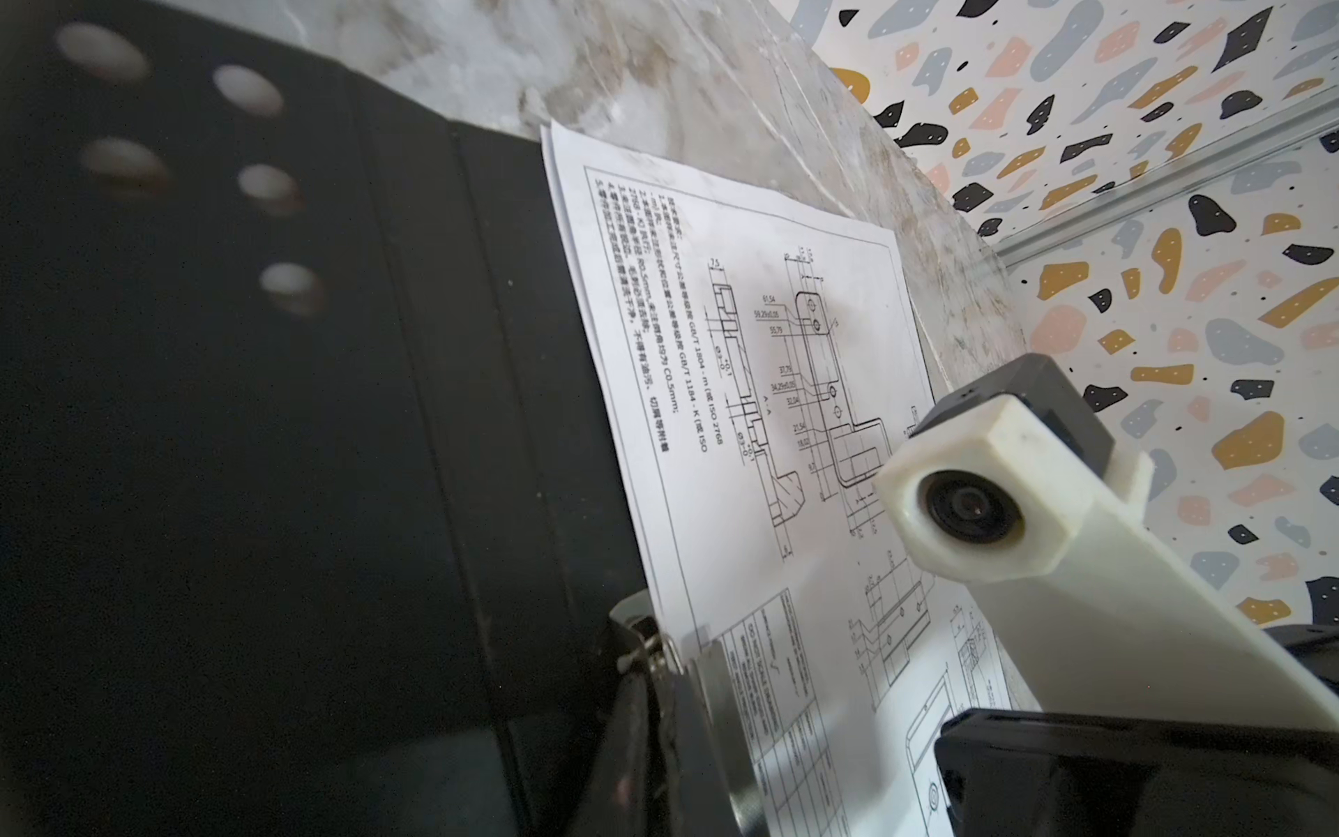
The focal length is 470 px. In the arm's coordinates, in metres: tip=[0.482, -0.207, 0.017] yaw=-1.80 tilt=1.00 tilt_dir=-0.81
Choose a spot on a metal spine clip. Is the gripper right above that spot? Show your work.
Metal spine clip: at (646, 653)
Where the gripper would land: (639, 706)
Gap right in the picture ~ -0.003 m
Gap up in the picture ~ 0.010 m
Picture right, in the arm's axes = (cos(yaw), sin(yaw)) = (cos(-1.80), sin(-1.80)) = (-0.227, -0.974)
Picture up, in the arm's axes = (-sin(yaw), cos(yaw)) = (0.974, -0.227)
Move = gap right * picture right + gap up * picture up = -0.003 * (-0.227, -0.974) + 0.010 * (0.974, -0.227) = (0.010, 0.001) m
Target = tip + move = (0.482, -0.207) + (0.010, 0.001) = (0.492, -0.206) m
Distance to move = sqrt(0.010**2 + 0.001**2) = 0.010 m
Lined up (within 0.02 m)? 0.010 < 0.02, so yes
